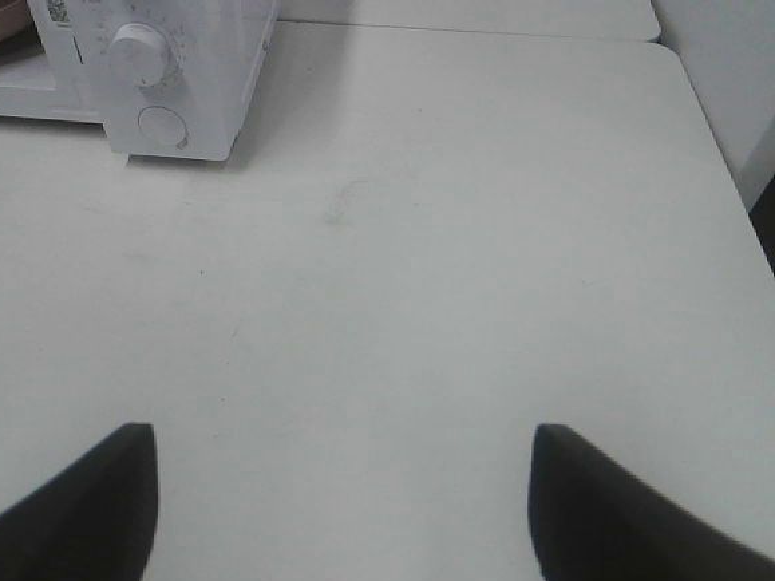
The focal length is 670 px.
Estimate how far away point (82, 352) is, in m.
0.421
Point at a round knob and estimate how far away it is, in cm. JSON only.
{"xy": [139, 50], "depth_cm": 43.3}
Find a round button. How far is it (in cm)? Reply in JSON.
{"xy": [161, 126], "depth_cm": 49.9}
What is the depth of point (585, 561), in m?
0.100
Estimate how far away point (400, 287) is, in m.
0.461
